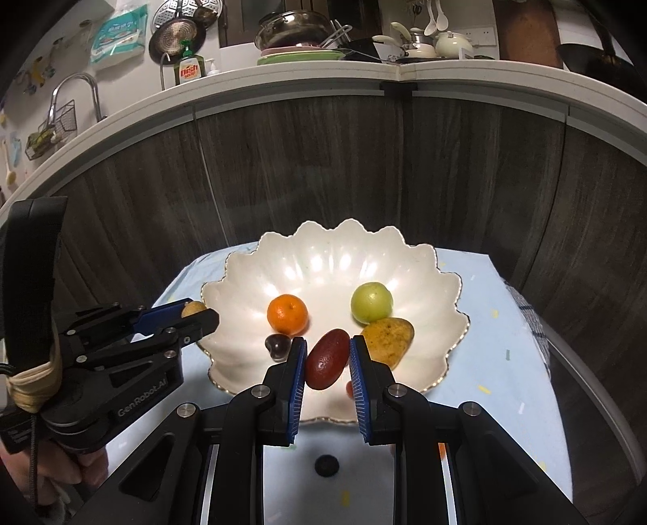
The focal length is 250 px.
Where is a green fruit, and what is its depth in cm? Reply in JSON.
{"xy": [371, 303], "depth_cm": 25.9}
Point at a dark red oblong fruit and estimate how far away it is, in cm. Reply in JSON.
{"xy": [326, 360], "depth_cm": 10.9}
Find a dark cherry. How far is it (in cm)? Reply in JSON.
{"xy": [277, 343], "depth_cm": 24.7}
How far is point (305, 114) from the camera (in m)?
0.408
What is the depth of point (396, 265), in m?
0.320
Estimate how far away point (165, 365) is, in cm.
9.7
